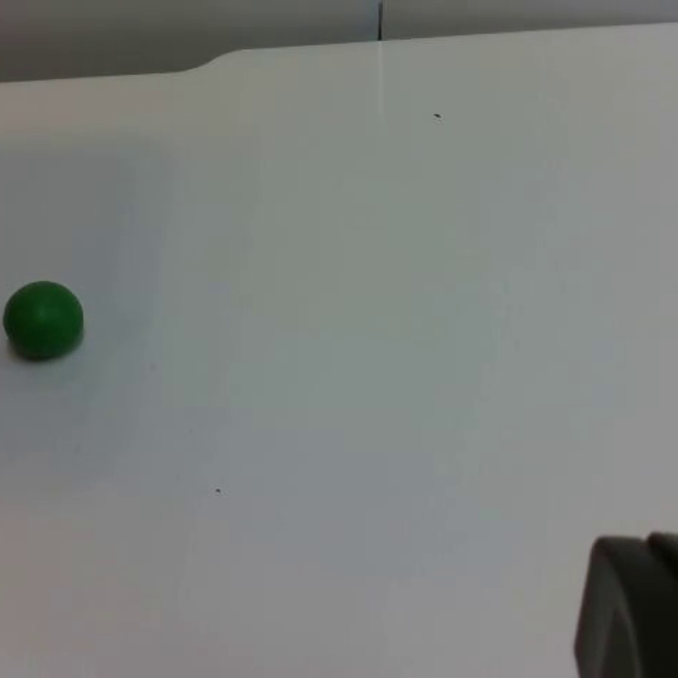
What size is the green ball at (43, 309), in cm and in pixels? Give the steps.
True span ≈ 4.5 cm
Opposite edges: (43, 281), (43, 359)
Apparent span = 359 - 281 = 78 px
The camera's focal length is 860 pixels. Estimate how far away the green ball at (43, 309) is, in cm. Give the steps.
Distance from the camera = focal length × true span / apparent span = 860 × 4.5 / 78 = 49.6 cm
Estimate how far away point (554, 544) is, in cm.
42.8
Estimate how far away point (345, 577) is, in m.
0.419
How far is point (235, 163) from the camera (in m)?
0.640
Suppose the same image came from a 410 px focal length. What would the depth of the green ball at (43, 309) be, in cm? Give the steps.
Distance from the camera = focal length × true span / apparent span = 410 × 4.5 / 78 = 23.7 cm
